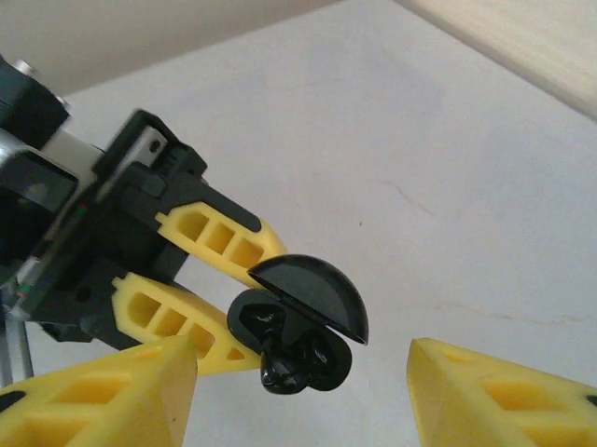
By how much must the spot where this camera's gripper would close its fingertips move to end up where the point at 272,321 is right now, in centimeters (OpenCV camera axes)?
(-1.0, 0.2, 3.7)

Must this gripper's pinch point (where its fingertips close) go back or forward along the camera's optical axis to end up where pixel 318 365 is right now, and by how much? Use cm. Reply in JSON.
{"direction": "forward", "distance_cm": 3.2}

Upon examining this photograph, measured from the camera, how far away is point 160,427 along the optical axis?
7.3 centimetres

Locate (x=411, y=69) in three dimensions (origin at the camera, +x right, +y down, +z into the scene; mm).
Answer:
(178, -238, 563)

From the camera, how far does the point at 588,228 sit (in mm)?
390

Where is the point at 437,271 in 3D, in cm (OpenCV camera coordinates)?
(14.2, 4.8, 36.9)

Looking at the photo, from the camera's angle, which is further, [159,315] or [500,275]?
[500,275]

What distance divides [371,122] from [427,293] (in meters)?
0.251

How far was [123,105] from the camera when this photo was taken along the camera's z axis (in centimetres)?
53.8

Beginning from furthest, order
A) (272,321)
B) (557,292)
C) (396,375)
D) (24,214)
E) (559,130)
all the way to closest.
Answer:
(559,130)
(557,292)
(396,375)
(272,321)
(24,214)

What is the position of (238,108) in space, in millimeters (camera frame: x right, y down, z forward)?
(-83, -165, 523)

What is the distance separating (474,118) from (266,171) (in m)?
0.292

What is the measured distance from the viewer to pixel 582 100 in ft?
1.655

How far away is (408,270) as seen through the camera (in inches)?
14.59

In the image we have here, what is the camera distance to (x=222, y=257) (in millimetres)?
139

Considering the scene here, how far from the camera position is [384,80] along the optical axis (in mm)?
548

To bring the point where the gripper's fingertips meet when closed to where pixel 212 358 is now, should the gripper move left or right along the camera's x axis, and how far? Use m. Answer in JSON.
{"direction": "left", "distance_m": 0.032}

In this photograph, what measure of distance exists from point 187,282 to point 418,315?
22.8 cm

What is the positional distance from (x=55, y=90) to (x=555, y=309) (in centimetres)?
76.4

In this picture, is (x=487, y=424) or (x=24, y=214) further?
(x=24, y=214)

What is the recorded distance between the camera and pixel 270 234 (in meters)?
0.143

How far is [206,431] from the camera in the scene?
29.6cm

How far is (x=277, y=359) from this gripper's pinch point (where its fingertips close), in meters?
0.026

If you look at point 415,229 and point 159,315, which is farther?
point 415,229

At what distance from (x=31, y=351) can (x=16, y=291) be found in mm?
267

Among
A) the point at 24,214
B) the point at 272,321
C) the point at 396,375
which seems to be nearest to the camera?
the point at 24,214
